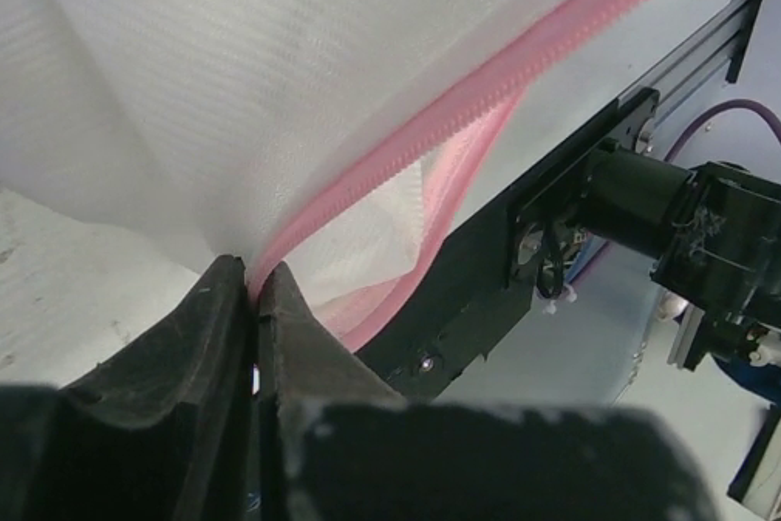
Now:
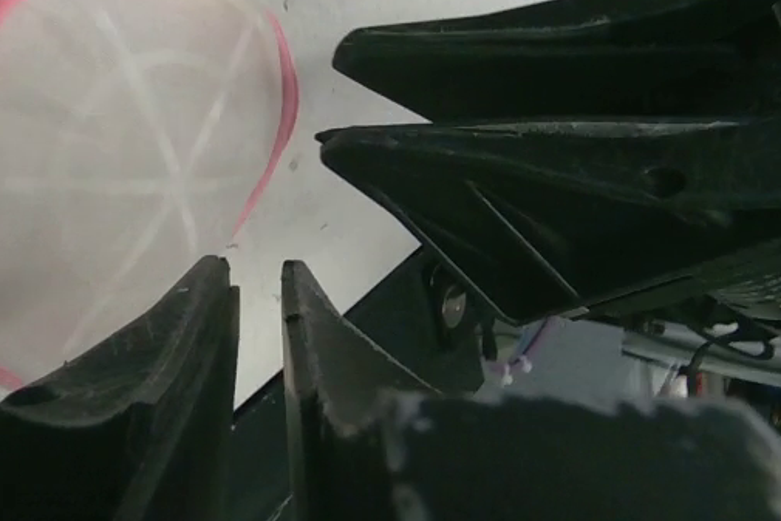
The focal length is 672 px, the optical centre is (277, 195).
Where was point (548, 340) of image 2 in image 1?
[595, 267]
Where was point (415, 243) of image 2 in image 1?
[512, 177]
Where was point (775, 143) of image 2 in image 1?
out of view
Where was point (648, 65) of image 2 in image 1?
out of view
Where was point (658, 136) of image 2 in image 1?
out of view
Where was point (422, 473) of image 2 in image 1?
on the gripper
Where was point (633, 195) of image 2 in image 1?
moved
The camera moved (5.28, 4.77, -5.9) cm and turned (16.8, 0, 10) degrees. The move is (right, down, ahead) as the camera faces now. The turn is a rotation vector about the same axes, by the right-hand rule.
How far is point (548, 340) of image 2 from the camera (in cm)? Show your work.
In image 1: (595, 267)
Lens distortion: small
Corrected for the turn = (595, 267) rotated by (-16.8, 0, -10) degrees = (642, 415)
Disparity in x = 642 − 548 = 94 px
Pixels from centre = 642 − 277 = 365 px
Depth = (focal length × move right − pixels from centre × move ahead) / disparity = (672 × 5.28 − 365 × (-5.9)) / 94 = (3548.16 − (-2153.5)) / 94 = 5701.66 / 94 = 60.7 cm
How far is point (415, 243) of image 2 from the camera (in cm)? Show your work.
In image 1: (512, 177)
Lens distortion: small
Corrected for the turn = (512, 177) rotated by (-16.8, 0, -10) degrees = (529, 335)
Disparity in x = 529 − 415 = 114 px
Pixels from centre = 529 − 277 = 252 px
Depth = (focal length × move right − pixels from centre × move ahead) / disparity = (672 × 5.28 − 252 × (-5.9)) / 114 = (3548.16 − (-1486.8)) / 114 = 5034.96 / 114 = 44.2 cm
